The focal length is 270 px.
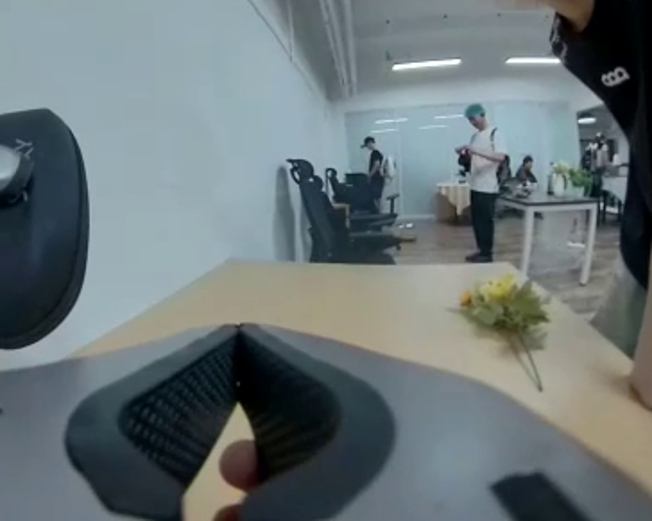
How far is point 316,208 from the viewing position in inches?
65.37

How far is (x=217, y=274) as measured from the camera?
874mm

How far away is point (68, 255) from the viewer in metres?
0.102

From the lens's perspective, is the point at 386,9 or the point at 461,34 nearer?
the point at 386,9

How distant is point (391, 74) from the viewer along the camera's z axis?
4355 mm

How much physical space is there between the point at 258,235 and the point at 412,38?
4.971 metres

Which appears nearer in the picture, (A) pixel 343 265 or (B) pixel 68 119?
(B) pixel 68 119

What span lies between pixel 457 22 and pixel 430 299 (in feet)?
17.058

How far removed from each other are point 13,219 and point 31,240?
0.045 feet

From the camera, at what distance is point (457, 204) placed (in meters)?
4.592

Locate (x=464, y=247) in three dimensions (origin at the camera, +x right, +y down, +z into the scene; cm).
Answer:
(178.3, -10.1, 354.9)

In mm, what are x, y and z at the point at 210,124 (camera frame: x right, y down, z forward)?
(-405, -489, 832)

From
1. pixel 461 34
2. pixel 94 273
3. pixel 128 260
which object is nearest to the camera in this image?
pixel 94 273

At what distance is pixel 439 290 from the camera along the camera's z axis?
2.474 ft

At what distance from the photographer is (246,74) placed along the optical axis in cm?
109.7

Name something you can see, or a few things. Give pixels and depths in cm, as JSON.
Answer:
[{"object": "case", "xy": [27, 228], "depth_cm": 7.7}]

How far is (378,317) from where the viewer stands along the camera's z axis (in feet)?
2.085

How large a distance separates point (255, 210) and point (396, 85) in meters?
4.596
